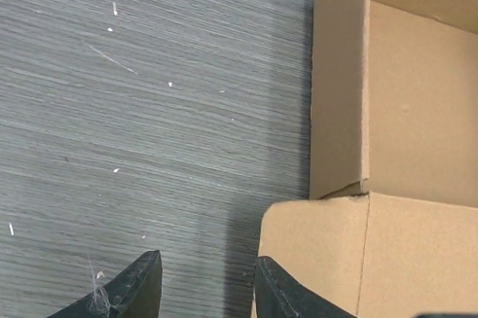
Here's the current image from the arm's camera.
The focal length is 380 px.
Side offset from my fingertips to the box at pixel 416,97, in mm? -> right by 169 mm
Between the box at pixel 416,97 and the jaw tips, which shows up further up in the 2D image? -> the box at pixel 416,97
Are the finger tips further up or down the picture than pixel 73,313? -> up
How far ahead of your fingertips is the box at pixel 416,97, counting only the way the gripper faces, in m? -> 0.187 m
